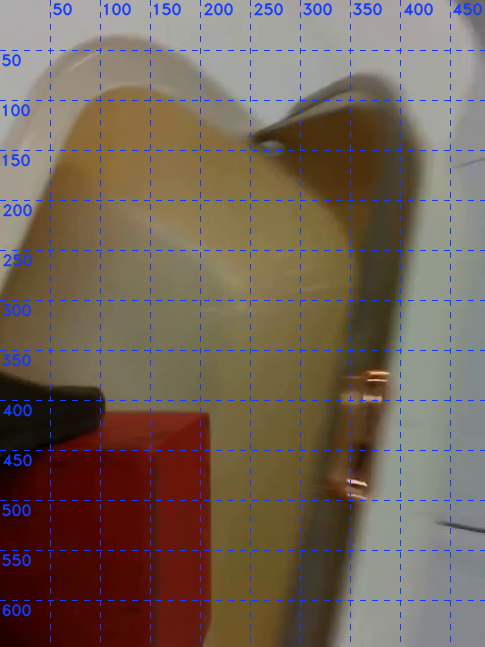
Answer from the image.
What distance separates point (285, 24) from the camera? The distance from the camera to point (285, 24) comes out to 566 mm.
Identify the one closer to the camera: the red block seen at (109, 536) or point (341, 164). In this photo, of the red block seen at (109, 536) and point (341, 164), the one closer to the camera is the red block seen at (109, 536).
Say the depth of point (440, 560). The range from the camera to point (440, 560) is 454 mm.
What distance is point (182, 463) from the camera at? In camera coordinates, point (182, 463) has a depth of 120 mm.
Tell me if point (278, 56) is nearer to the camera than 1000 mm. Yes.
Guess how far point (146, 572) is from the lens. Looking through the camera, point (146, 572) is about 101 mm away.
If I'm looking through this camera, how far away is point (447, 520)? The estimated depth of point (447, 520) from the camera is 469 mm.
